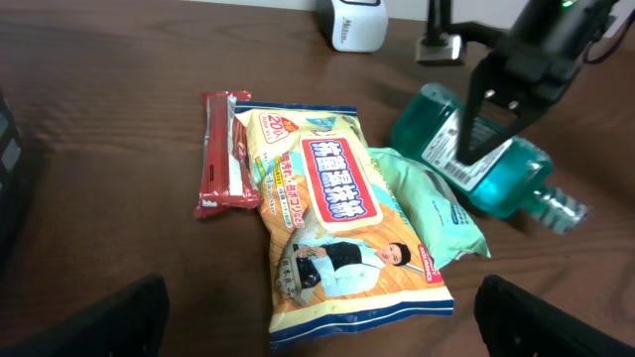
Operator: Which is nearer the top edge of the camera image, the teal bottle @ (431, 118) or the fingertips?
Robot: the teal bottle @ (431, 118)
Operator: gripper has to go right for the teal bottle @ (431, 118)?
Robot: yes
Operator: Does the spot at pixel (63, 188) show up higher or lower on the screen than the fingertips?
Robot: higher
